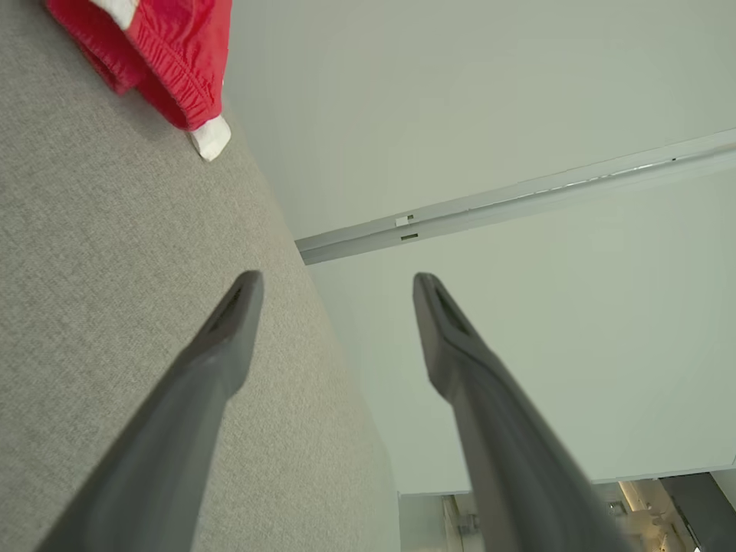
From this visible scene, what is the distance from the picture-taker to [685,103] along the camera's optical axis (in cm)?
60.9

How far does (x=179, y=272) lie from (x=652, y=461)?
1.421 metres

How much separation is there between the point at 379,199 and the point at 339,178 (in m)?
0.089

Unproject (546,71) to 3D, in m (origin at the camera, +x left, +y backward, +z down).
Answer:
(-0.276, -0.600, -0.318)

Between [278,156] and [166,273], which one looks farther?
[278,156]

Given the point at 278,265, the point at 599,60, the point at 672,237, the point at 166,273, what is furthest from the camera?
the point at 672,237

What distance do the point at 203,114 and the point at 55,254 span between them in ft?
0.375

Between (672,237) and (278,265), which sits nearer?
(278,265)

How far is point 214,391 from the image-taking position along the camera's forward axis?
0.072m

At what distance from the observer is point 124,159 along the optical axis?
0.630 ft

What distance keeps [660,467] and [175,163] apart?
4.885ft

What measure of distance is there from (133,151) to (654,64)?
71.8cm

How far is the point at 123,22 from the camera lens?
14.7 cm

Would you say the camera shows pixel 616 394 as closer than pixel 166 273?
No

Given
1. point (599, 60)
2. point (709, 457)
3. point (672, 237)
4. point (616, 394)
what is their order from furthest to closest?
point (709, 457) → point (616, 394) → point (672, 237) → point (599, 60)

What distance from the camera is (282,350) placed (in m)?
0.339

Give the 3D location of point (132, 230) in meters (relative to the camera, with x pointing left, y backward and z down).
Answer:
(0.128, -0.188, -0.025)

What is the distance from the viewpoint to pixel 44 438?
130 mm

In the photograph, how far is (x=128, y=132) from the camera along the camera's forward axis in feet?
0.650

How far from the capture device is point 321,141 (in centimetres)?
66.3

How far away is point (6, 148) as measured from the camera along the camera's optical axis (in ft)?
0.428

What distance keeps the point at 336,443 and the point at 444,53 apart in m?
0.581

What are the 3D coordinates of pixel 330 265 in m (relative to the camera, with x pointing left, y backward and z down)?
(0.083, -0.827, -0.024)
